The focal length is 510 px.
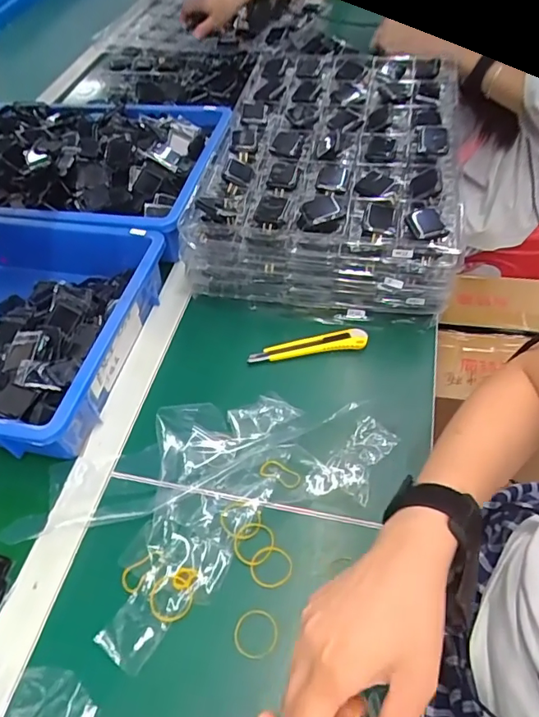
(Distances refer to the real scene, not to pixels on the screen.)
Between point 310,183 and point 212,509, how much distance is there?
0.39 metres

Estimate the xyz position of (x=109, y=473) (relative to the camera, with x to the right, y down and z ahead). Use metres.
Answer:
(-0.155, 0.112, 0.494)

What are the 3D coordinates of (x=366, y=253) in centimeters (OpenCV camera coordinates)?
(10.0, -10.9, 52.6)

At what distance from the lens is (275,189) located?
58.0 cm

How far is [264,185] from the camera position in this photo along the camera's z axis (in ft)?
1.98

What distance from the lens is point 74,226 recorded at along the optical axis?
627 millimetres

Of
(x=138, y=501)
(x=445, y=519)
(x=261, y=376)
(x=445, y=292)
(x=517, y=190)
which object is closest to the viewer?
(x=445, y=519)

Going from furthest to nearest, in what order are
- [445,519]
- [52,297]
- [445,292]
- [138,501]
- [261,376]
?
[261,376], [52,297], [445,292], [138,501], [445,519]

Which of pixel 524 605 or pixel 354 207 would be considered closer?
pixel 524 605

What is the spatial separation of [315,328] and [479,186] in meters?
0.59

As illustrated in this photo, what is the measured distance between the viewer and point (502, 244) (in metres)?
1.04

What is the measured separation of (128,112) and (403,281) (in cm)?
50.8

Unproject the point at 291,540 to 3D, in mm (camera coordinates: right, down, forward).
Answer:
(19, 160, 447)

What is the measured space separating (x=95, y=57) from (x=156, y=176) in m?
0.67

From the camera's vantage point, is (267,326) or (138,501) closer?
(138,501)

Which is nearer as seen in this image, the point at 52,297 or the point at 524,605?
the point at 524,605

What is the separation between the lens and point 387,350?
61.0cm

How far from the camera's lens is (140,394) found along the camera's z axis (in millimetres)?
546

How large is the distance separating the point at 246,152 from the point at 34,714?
589 mm

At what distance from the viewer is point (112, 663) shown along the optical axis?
39.6cm

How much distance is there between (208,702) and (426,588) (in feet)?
0.65

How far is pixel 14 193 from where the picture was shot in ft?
2.28

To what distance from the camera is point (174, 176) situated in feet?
2.23
